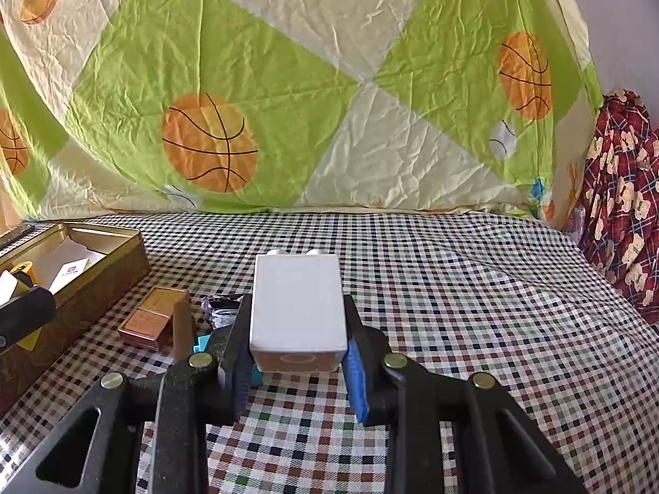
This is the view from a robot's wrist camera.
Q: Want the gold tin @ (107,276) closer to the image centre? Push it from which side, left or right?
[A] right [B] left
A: [B] left
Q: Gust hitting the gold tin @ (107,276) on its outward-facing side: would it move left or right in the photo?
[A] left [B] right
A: [B] right
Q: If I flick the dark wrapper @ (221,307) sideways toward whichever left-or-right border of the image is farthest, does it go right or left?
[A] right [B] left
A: [A] right
